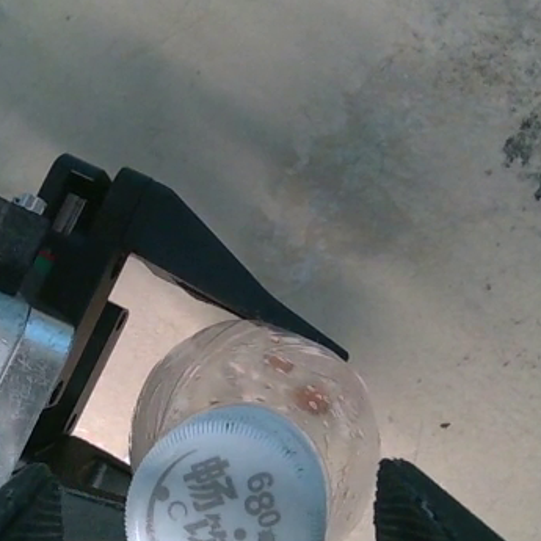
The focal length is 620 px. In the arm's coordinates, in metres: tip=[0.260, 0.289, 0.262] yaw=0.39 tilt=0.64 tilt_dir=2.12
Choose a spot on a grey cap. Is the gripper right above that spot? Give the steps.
Grey cap: pixel (225, 515)
Spot straight below the gripper: (218, 494)
Gap right in the picture ≈ 0.002 m
Gap up in the picture ≈ -0.002 m
Picture right, in the arm's axes = (cos(yaw), sin(yaw)) = (cos(0.39), sin(0.39)) = (0.925, 0.380)
Picture up, in the arm's axes = (-sin(yaw), cos(yaw)) = (-0.380, 0.925)
Move = gap right · picture right + gap up · picture up = 0.002 · (0.925, 0.380) + (-0.002) · (-0.380, 0.925) = (0.003, -0.001) m
Target = tip + move = (0.260, 0.289) + (0.003, -0.001) = (0.263, 0.288) m
Distance to move = √(0.003² + (-0.001)²) = 0.003 m
Lined up (within 0.02 m)? 0.003 < 0.02, so yes
